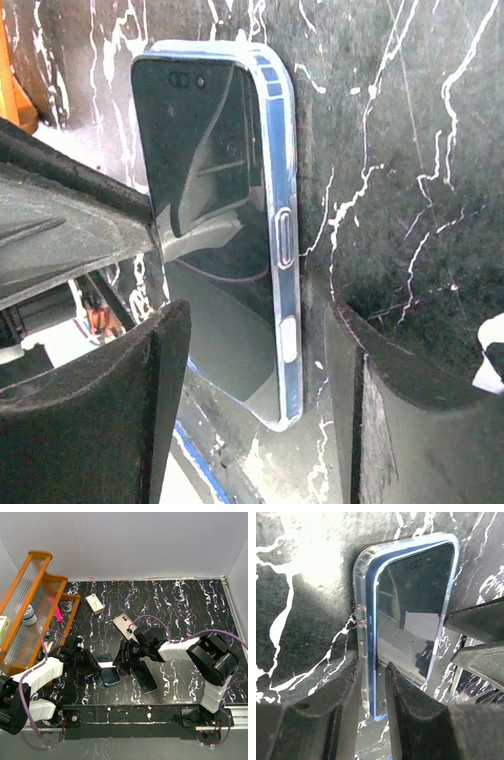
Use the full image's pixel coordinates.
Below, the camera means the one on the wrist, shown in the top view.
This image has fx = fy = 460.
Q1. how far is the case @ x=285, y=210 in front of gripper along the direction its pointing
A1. It's 20 mm.

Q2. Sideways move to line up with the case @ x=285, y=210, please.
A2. Estimate: 10 mm to the right.

